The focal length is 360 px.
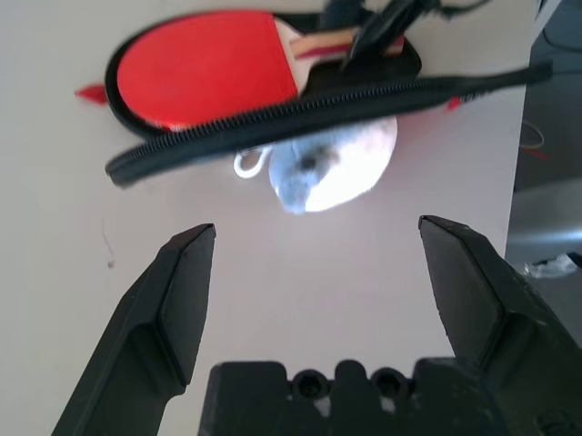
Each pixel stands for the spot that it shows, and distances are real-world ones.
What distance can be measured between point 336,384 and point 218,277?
178 mm

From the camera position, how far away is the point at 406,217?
0.839 feet

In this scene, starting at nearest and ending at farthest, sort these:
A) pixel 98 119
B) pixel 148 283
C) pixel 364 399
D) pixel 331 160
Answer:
pixel 364 399 → pixel 148 283 → pixel 331 160 → pixel 98 119

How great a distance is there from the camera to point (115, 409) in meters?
0.067

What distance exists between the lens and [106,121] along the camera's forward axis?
0.284 meters

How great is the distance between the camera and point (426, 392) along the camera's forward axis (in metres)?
0.061

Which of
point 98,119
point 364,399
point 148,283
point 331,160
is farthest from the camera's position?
point 98,119

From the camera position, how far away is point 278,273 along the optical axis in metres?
0.234

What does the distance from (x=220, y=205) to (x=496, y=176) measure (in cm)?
20.7

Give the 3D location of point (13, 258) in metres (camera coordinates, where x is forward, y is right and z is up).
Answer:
(0.230, -0.179, -0.025)

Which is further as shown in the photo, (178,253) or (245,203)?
(245,203)

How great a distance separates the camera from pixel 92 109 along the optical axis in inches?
11.37

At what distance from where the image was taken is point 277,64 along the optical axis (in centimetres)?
30.3

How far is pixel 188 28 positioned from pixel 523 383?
1.152 ft

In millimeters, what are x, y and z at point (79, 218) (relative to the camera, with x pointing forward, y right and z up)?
(246, -145, 1)

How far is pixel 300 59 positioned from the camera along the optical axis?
0.309 metres

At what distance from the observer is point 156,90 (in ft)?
0.942

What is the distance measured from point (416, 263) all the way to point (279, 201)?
10.3 cm

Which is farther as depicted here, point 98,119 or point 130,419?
point 98,119

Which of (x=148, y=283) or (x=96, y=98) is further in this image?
(x=96, y=98)

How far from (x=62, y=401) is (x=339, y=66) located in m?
0.310

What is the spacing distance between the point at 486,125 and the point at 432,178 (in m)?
0.075

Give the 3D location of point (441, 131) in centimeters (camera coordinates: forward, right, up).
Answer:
(29.0, 12.1, 7.2)
